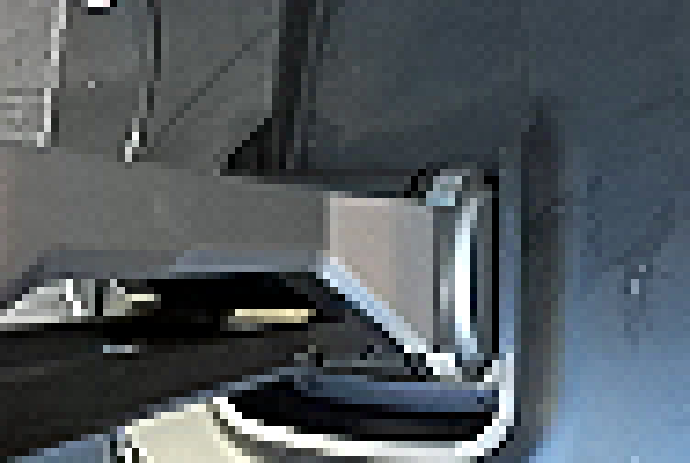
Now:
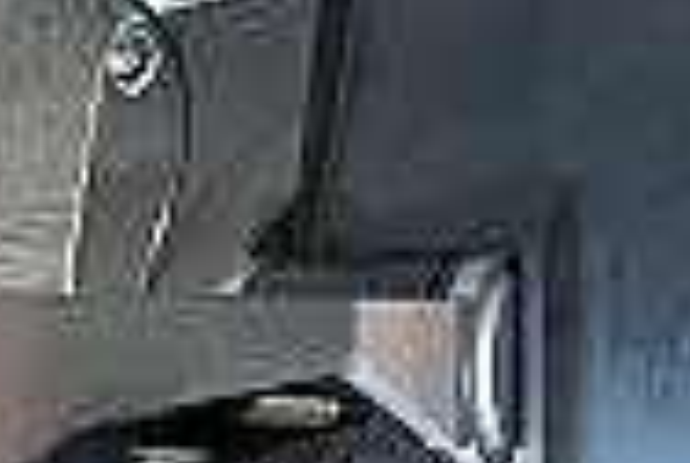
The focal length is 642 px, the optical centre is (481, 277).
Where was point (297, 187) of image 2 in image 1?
[272, 104]
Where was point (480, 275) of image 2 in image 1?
[458, 184]
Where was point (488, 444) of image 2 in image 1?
[465, 355]
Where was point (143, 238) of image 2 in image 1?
[113, 156]
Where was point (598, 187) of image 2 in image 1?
[577, 102]
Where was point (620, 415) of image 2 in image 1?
[595, 328]
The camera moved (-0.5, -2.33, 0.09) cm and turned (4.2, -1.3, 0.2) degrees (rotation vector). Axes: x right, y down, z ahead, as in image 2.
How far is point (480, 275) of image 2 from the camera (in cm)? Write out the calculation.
Match in image 1: (458, 184)
Lens distortion: small
With the camera's turn undone = (458, 184) rotated by (-4.2, 1.3, -0.2) degrees = (472, 232)
Shift in y = 232 − 275 = -43 px
Pixels from centre = 232 − 277 = -45 px
Depth = (focal length × move down − pixels from centre × move ahead) / shift = (642 × (-2.33) − (-45) × 0.09) / (-43) = (-1495.86 − (-4.05)) / (-43) = -1491.81 / (-43) = 34.7 cm
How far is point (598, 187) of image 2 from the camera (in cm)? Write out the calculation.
Match in image 1: (577, 102)
Lens distortion: small
With the camera's turn undone = (577, 102) rotated by (-4.2, 1.3, -0.2) degrees = (590, 151)
Shift in y = 151 − 187 = -36 px
Pixels from centre = 151 − 277 = -126 px
Depth = (focal length × move down − pixels from centre × move ahead) / shift = (642 × (-2.33) − (-126) × 0.09) / (-36) = (-1495.86 − (-11.34)) / (-36) = -1484.52 / (-36) = 41.2 cm
